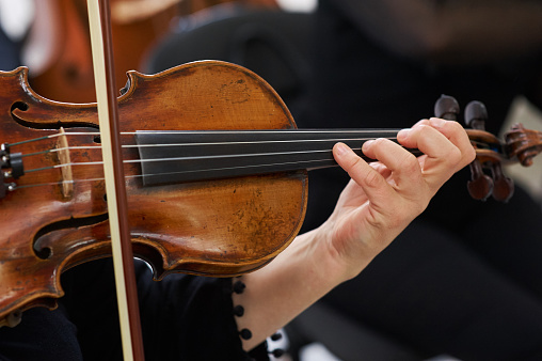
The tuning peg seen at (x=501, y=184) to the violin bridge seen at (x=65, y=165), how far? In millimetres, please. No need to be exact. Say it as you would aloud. three hundred fifty millimetres
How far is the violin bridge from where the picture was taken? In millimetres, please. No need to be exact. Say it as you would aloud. five hundred thirty-nine millimetres
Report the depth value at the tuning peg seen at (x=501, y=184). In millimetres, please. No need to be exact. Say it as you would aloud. six hundred ninety-nine millimetres
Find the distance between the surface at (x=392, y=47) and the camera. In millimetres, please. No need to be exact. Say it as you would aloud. eight hundred sixty-eight millimetres
